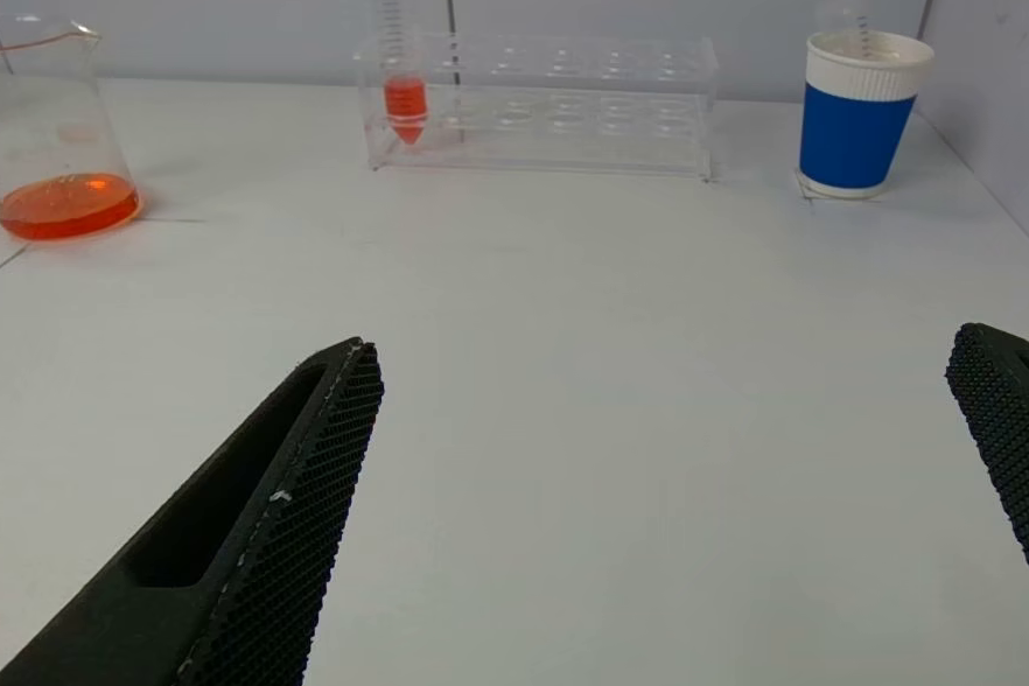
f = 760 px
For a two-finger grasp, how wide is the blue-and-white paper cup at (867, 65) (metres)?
0.063
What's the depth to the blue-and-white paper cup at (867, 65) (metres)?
0.444
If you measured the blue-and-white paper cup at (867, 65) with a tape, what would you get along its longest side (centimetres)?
11.0
